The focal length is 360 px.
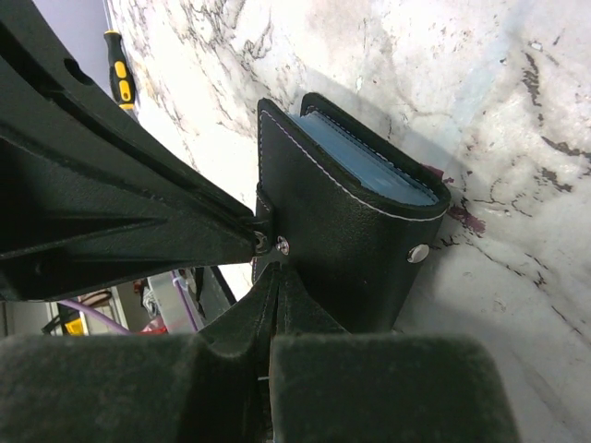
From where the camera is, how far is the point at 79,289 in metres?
0.123

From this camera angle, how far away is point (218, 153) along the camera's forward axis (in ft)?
0.802

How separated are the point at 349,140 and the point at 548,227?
0.202ft

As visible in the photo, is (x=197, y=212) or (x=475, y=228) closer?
(x=475, y=228)

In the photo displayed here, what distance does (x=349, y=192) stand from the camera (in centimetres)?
9.7

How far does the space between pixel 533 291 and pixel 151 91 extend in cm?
37.1

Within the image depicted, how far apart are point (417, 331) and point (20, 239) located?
13.0 centimetres

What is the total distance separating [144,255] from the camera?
13.0cm

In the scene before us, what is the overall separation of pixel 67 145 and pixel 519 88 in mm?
109

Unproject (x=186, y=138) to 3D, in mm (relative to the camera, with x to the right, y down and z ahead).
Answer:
(-92, -70, 298)

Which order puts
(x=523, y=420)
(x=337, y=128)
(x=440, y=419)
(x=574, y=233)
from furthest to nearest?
(x=337, y=128)
(x=523, y=420)
(x=574, y=233)
(x=440, y=419)

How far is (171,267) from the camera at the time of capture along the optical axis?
0.434 feet

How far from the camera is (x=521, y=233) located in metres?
0.084

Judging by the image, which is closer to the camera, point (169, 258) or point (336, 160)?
point (336, 160)

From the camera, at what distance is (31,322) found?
7.092 feet

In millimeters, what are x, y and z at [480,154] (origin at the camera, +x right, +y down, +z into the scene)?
(44, -17, 87)

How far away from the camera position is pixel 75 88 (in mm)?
104

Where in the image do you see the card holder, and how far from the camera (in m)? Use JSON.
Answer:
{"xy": [346, 226], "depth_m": 0.104}
